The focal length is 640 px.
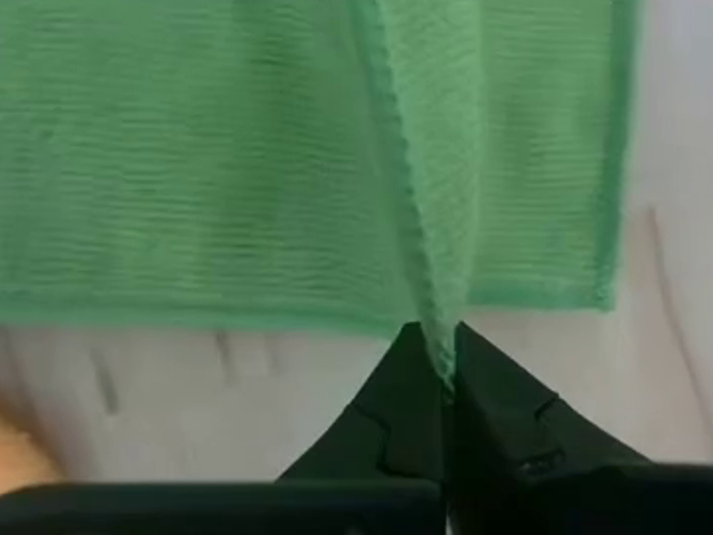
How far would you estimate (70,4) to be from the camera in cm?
12.7

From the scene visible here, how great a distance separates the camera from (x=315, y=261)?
0.465ft

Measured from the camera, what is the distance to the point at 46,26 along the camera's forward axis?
126 mm

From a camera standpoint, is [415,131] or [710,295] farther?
[710,295]

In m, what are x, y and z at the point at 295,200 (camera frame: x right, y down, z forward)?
(-0.013, -0.015, 0.140)

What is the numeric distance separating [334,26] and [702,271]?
11.1 centimetres

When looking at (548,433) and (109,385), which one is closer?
(548,433)

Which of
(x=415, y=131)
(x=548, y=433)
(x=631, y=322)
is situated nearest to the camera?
(x=548, y=433)

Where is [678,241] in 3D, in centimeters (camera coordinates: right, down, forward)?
(8.1, -0.7, 16.0)

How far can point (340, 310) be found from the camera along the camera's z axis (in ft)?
0.472

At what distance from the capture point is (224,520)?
3.5 centimetres

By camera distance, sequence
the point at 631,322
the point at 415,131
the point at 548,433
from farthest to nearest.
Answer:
the point at 631,322, the point at 415,131, the point at 548,433

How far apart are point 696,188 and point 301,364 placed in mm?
107

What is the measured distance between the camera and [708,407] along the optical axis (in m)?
0.170

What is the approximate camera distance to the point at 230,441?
14.9cm

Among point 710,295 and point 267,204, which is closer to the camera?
point 267,204

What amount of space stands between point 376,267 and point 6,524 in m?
0.110

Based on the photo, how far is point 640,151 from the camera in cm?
15.4

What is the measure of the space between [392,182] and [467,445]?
7.3 cm

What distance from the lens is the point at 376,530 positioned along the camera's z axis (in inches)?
1.40

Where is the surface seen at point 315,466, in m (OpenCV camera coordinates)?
(-0.004, 0.019, 0.062)

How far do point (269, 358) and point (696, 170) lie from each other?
4.50 inches

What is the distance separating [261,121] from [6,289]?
0.208ft
